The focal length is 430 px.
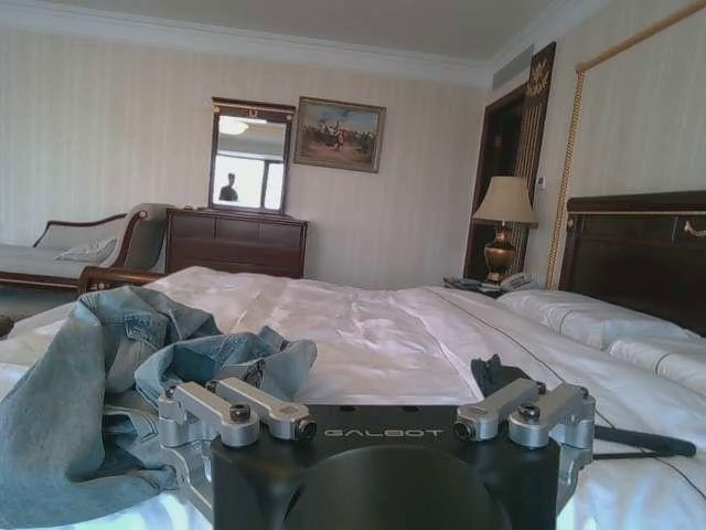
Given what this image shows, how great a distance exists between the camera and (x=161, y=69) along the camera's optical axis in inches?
150.34

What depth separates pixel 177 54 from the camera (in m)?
3.817

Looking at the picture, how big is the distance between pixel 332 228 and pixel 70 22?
2.872 metres

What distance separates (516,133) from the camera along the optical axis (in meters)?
3.748

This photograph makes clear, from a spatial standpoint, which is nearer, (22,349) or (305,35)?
(22,349)

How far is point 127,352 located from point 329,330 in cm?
69.8

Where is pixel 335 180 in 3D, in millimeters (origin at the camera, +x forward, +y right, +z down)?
(4089, -114, -819)

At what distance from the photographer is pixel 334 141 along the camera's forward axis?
4.035 meters

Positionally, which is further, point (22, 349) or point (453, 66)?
point (453, 66)

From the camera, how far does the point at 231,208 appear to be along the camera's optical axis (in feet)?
13.159

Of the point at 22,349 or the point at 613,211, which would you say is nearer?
the point at 22,349

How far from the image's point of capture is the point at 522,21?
3.223m

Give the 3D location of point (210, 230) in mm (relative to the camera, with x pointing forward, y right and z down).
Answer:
(3592, -1147, -308)

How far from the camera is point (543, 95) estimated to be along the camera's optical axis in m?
2.996

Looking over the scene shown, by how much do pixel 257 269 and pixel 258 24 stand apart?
210.9 centimetres

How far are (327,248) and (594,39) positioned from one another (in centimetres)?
260.4

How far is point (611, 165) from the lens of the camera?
2244 millimetres
